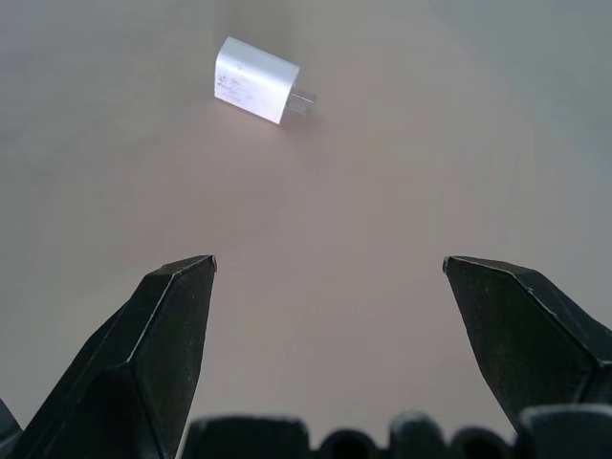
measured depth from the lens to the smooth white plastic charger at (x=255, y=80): 8.6 inches.
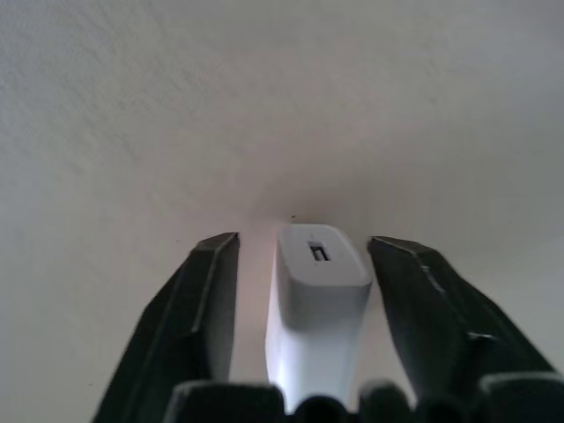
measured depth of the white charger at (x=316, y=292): 3.4 inches.
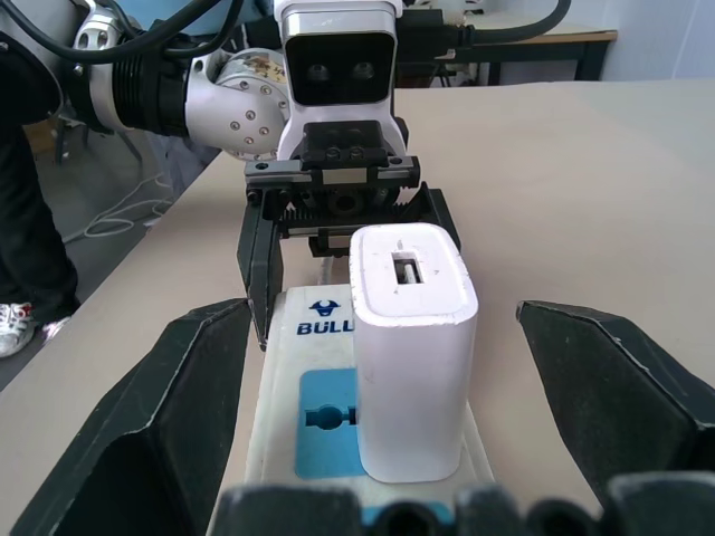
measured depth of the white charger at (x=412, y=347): 3.7 inches.
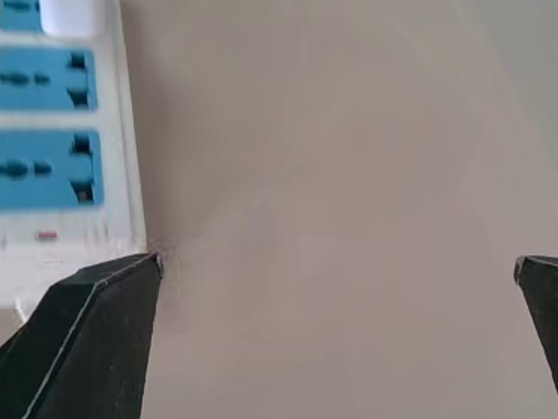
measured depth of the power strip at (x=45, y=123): 8.2 inches.
